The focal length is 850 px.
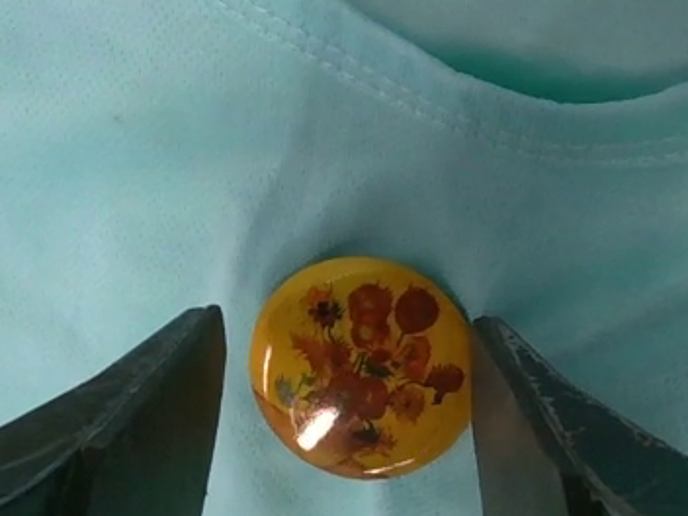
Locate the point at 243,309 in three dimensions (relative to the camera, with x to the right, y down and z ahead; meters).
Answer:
(-0.020, 0.010, 0.171)

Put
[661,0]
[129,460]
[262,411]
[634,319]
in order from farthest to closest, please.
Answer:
[262,411], [634,319], [661,0], [129,460]

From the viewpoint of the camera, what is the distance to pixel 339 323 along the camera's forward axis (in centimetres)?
15.5

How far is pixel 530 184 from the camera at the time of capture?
14.0 centimetres

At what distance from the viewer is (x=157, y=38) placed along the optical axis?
0.151 m

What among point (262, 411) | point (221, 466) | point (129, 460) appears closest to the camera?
point (129, 460)

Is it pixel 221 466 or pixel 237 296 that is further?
pixel 221 466

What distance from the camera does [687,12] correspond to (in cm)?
12.1

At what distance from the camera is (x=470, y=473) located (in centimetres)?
17.0

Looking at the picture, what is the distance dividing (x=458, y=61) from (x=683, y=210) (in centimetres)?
4.4

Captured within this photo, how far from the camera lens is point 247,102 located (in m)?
0.151

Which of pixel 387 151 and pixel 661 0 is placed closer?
pixel 661 0

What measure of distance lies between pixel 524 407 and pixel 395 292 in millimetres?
56

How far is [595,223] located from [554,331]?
0.072 feet

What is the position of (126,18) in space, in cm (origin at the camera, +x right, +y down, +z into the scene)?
(-3.9, -4.3, 15.2)

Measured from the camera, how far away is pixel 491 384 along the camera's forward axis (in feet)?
0.390

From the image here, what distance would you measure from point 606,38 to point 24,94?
110 mm

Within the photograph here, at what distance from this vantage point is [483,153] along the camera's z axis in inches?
5.52

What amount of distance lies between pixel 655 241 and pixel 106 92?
10.3 cm

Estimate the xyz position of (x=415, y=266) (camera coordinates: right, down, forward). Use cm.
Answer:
(1.3, 0.1, 15.3)

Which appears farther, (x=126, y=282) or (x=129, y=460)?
(x=126, y=282)

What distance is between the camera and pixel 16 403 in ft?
0.671

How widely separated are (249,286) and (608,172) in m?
0.072
